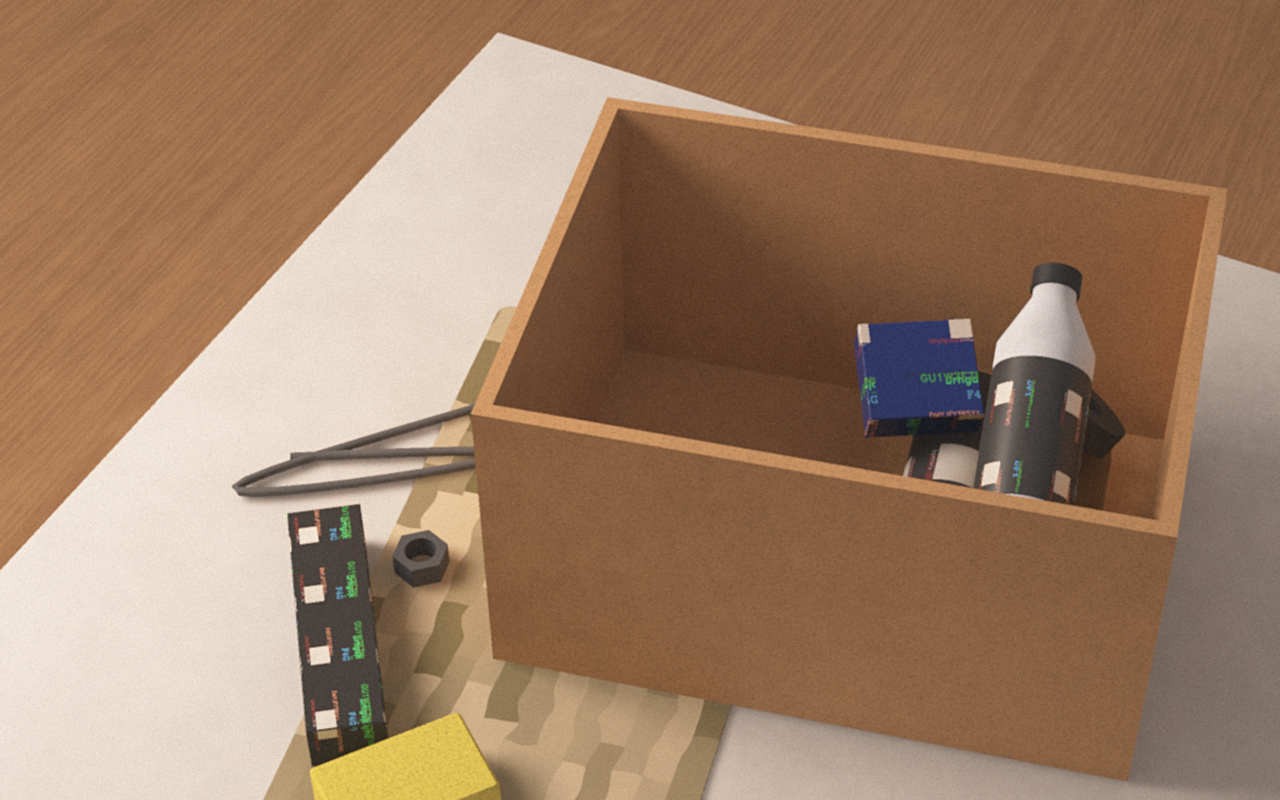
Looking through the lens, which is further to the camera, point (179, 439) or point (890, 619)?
point (179, 439)

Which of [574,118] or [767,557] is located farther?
[574,118]

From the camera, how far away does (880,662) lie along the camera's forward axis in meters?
1.49

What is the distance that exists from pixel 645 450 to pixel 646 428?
1.016 feet

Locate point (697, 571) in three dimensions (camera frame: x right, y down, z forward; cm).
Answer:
(3.4, 10.1, 147.7)

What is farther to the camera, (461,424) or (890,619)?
(461,424)

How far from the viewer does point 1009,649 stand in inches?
57.29

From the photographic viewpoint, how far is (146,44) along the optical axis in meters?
3.36

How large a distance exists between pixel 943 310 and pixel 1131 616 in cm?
33.3

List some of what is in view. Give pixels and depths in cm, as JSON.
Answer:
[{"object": "box", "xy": [918, 378], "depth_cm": 161.1}, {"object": "nut", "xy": [419, 548], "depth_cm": 164.5}]

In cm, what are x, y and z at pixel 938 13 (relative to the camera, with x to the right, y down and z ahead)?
(40.3, -52.1, 338.2)

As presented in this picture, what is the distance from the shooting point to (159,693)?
157.5cm

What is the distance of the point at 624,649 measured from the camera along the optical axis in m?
1.55

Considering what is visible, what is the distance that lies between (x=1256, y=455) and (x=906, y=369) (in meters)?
0.27

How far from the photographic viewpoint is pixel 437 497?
1687mm

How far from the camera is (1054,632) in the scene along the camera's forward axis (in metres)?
1.44

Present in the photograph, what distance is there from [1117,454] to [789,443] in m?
0.22

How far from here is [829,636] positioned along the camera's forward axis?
1488mm
